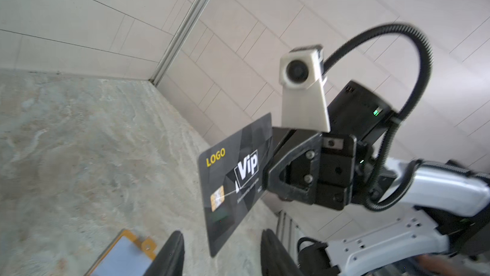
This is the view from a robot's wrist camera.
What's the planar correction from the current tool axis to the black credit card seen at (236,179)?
1.0 centimetres right and 0.5 centimetres up
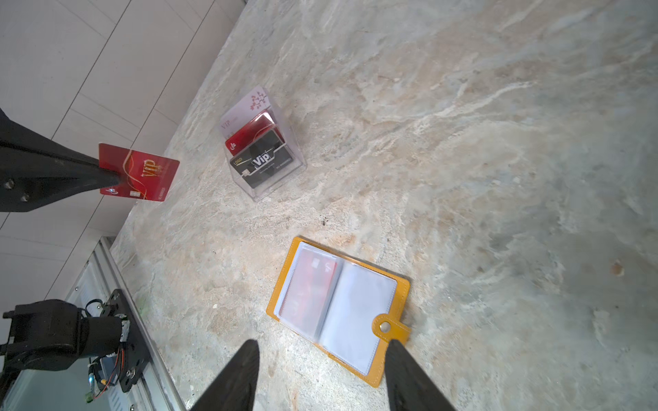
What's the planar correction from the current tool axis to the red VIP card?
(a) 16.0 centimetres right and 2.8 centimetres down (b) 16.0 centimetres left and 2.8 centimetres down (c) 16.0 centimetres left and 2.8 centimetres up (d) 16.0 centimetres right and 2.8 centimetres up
c
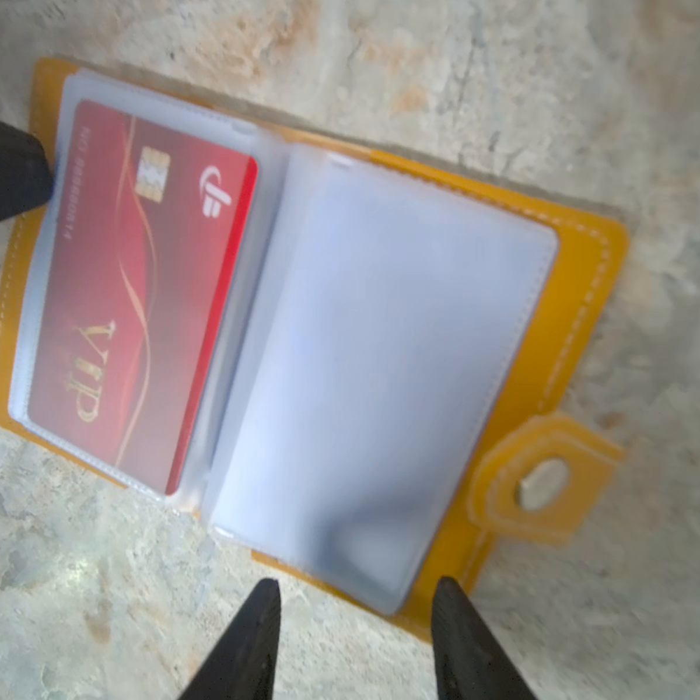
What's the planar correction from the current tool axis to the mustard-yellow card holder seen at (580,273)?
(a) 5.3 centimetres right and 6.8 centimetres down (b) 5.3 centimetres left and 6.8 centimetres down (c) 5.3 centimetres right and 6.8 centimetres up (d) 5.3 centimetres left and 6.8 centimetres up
c
